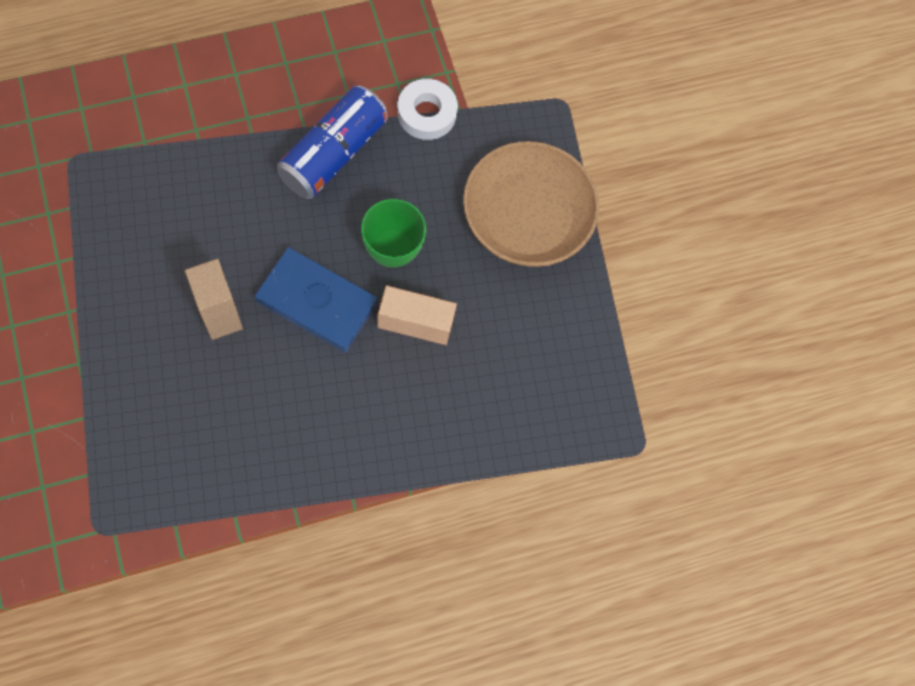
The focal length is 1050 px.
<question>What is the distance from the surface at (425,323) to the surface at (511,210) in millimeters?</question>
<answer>186 millimetres</answer>
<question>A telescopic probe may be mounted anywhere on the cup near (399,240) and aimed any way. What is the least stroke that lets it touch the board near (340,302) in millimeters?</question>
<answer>34 millimetres</answer>
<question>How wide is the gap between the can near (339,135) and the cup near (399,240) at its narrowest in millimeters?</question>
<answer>67 millimetres</answer>
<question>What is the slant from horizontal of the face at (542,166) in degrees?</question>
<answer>41°</answer>
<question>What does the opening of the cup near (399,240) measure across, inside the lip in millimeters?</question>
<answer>65 millimetres</answer>
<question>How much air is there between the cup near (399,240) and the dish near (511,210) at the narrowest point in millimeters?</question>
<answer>52 millimetres</answer>
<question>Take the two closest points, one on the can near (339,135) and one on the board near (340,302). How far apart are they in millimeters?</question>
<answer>62 millimetres</answer>
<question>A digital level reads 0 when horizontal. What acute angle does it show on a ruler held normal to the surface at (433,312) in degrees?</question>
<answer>90°</answer>
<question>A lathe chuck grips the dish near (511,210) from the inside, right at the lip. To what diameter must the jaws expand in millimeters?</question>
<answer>143 millimetres</answer>
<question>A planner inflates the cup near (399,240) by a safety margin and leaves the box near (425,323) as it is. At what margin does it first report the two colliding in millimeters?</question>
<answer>28 millimetres</answer>
